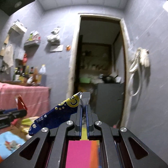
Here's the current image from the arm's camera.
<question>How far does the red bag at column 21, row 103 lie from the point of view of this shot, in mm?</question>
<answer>Around 152 mm.</answer>
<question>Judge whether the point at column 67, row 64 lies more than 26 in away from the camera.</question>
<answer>Yep.</answer>
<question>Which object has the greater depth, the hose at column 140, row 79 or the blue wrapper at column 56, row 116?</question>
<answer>It would be the hose.</answer>
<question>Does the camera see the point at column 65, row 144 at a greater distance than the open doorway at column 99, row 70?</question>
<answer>Nope.</answer>
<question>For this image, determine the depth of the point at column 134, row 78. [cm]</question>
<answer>83.6 cm.</answer>
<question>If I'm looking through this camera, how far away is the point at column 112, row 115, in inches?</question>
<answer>47.3 in.</answer>
